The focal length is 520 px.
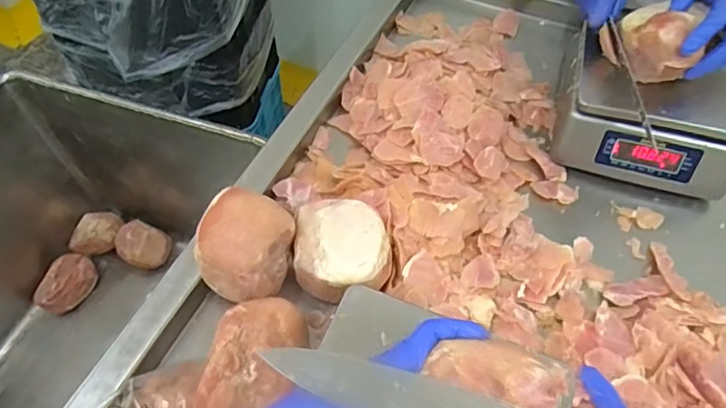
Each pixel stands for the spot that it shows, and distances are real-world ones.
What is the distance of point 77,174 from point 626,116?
4.031 ft

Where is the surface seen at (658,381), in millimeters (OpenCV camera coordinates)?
(313, 188, 557)

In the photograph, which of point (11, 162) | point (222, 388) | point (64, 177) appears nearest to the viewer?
point (222, 388)

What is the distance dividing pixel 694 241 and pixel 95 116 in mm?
1122

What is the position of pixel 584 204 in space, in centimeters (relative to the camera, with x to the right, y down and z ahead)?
(30.7, 0.1, 72.7)

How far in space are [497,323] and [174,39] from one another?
1040 millimetres

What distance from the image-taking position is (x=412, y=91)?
729 mm

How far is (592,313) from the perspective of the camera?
0.61 m

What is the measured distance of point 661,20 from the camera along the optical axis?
64.2 centimetres

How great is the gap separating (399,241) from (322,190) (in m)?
0.13

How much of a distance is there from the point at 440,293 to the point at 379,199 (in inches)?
5.44

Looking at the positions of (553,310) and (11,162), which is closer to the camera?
(553,310)

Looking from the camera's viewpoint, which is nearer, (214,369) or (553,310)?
(214,369)

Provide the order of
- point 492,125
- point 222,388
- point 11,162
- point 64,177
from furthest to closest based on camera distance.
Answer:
1. point 64,177
2. point 11,162
3. point 492,125
4. point 222,388

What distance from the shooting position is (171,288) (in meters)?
0.57

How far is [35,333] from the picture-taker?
4.089 ft

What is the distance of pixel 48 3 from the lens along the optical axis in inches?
50.32

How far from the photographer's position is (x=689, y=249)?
703 mm

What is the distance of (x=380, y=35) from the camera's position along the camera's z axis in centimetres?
88.8

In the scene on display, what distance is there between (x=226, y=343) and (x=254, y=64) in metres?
1.11

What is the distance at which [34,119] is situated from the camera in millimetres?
1148

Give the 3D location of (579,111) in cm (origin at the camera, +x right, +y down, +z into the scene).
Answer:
(29.7, -12.7, 72.1)

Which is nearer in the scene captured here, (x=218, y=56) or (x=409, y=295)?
(x=409, y=295)
